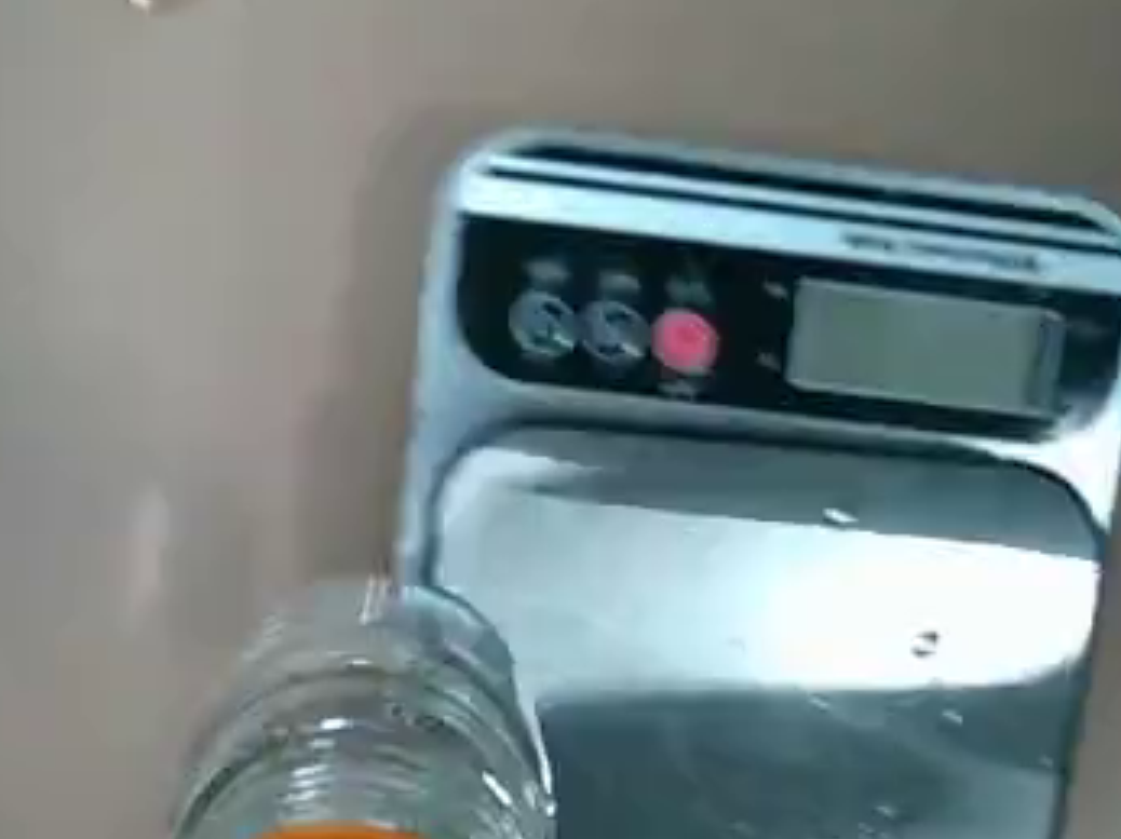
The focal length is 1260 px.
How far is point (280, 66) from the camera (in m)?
0.27
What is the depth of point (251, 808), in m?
0.13
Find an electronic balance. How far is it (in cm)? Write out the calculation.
Location: (775, 429)
Opposite edges: (413, 579), (1087, 667)
Span in the image = sqrt((1087 - 413)^2 + (667 - 579)^2) = 680 px
Real span: about 14.7 cm
Distance from the camera = focal length * real span / span in the image = 1260 * 14.7 / 680 = 27.2 cm
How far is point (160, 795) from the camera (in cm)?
29.3
